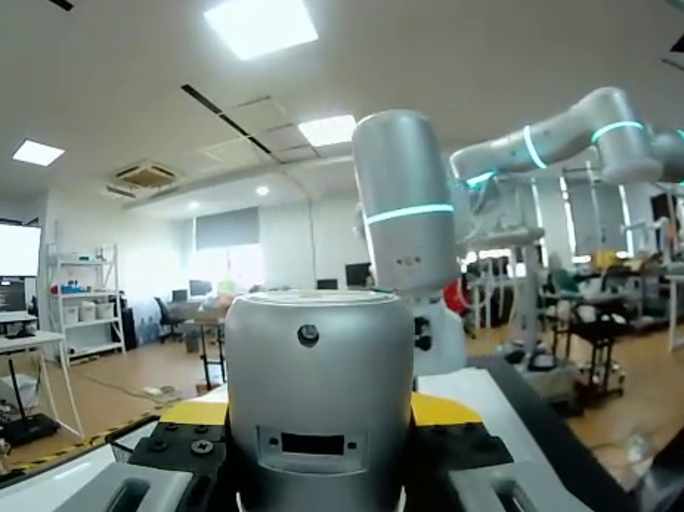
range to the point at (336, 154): 4.03 m
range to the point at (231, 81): 2.19 m
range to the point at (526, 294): 1.97 m
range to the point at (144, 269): 4.70 m
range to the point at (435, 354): 0.29 m
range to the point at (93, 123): 2.12 m
